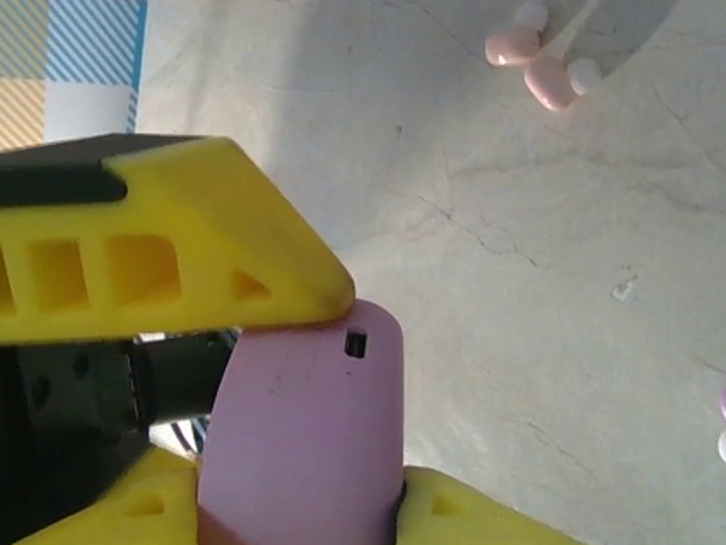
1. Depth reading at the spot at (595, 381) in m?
0.260 m.
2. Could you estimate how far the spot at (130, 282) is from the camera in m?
0.095 m.
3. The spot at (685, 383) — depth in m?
0.234 m.
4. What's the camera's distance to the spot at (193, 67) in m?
0.522 m.
